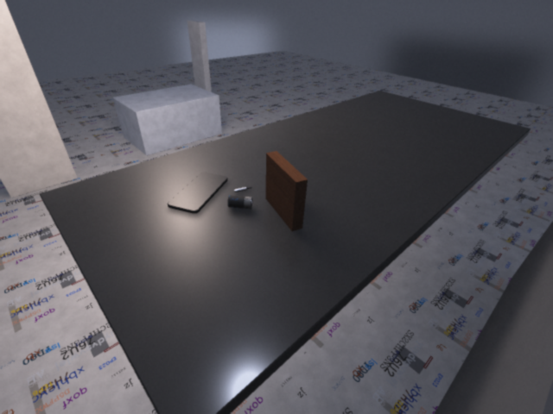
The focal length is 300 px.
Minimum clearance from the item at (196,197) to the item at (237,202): 47 millimetres
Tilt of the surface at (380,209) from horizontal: 0°
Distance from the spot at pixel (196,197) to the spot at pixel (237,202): 99 millimetres
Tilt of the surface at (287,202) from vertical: 0°
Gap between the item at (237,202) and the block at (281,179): 36 millimetres
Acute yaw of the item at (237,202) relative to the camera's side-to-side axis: 5°
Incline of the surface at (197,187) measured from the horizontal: 0°
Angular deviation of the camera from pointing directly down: 54°
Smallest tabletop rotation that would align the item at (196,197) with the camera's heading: 17°
